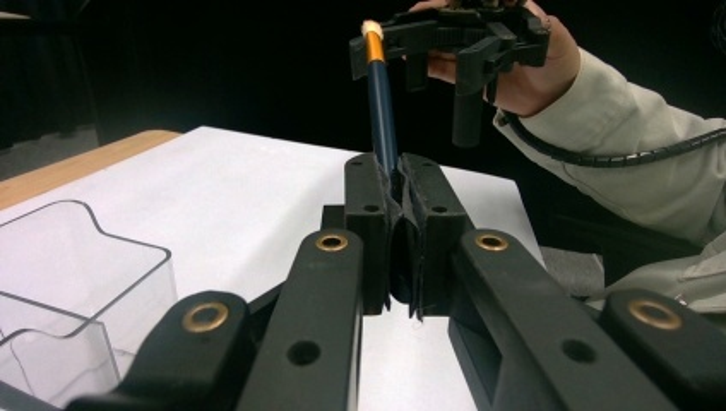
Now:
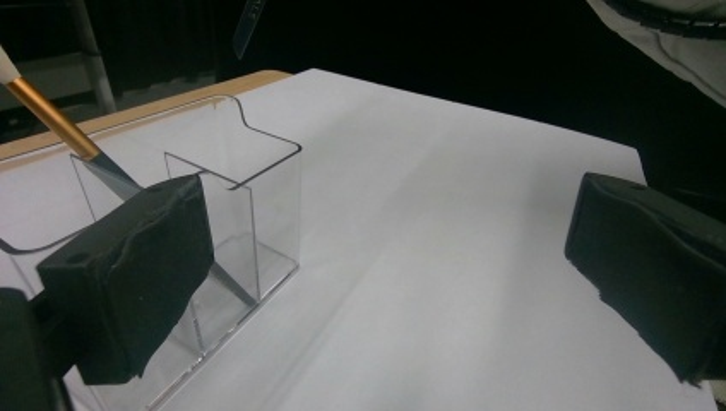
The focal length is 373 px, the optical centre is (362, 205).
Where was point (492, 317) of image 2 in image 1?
[406, 393]
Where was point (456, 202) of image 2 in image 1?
hidden
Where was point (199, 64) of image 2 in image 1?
[76, 117]
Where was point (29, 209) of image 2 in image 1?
out of view
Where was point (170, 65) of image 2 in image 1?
[37, 121]
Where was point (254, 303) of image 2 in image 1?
out of view
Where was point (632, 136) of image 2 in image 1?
[511, 165]
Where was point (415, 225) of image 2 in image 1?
hidden
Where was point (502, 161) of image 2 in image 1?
hidden
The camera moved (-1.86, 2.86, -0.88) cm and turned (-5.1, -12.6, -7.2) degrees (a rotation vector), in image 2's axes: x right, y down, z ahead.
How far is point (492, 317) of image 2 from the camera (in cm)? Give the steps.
Same point in image 1: (406, 393)
Lens distortion: small
With the camera's turn undone = (406, 393) rotated by (5.1, 12.6, 7.2) degrees = (466, 369)
Disparity in y = 369 − 317 = 52 px
Pixels from centre = 369 − 205 = 164 px
Depth = (focal length × move down − pixels from centre × move ahead) ÷ disparity = (373 × 2.86 − 164 × (-0.88)) ÷ 52 = (1066.78 − (-144.32)) ÷ 52 = 1211.1 ÷ 52 = 23.3 cm
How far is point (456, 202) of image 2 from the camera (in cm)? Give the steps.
Same point in image 1: hidden, so can't triangulate
Depth ≈ 33.6 cm
